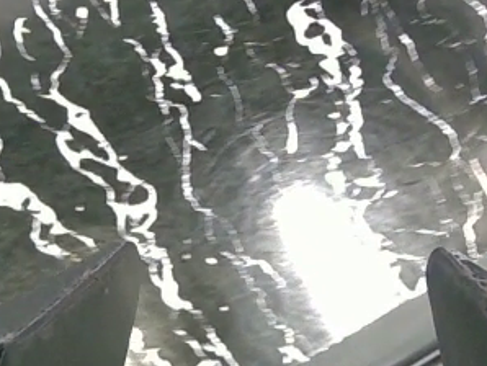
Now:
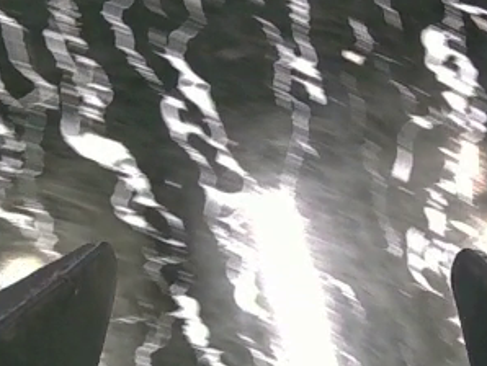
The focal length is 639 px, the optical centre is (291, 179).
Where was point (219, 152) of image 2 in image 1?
[116, 169]
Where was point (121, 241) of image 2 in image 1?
[45, 271]
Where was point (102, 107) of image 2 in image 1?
out of view
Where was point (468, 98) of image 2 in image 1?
[338, 59]
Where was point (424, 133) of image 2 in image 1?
[308, 104]
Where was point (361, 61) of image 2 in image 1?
[230, 52]
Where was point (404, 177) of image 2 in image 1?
[296, 149]
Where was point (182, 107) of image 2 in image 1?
[69, 137]
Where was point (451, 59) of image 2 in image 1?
[318, 28]
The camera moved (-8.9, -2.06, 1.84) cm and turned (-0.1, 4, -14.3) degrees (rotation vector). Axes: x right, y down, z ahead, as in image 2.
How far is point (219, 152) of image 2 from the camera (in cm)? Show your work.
Match in image 1: (116, 169)
Lens distortion: small
With the camera's turn undone = (116, 169) rotated by (0.1, -4, 14.3) degrees = (76, 118)
Disparity in x = 76 - 219 = -143 px
Pixels from centre = 76 - 291 = -215 px
Depth = (focal length * move right - pixels from centre * move ahead) / disparity = (639 * (-8.9) - (-215) * 1.84) / (-143) = (-5687.1 - (-395.6)) / (-143) = -5291.5 / (-143) = 37.0 cm
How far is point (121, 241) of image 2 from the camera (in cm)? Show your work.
Match in image 1: (45, 271)
Lens distortion: small
With the camera's turn undone = (45, 271) rotated by (0.1, -4, 14.3) degrees = (-23, 201)
Disparity in x = -23 - 121 = -144 px
Pixels from centre = -23 - 291 = -314 px
Depth = (focal length * move right - pixels from centre * move ahead) / disparity = (639 * (-8.9) - (-314) * 1.84) / (-144) = (-5687.1 - (-577.76)) / (-144) = -5109.34 / (-144) = 35.5 cm
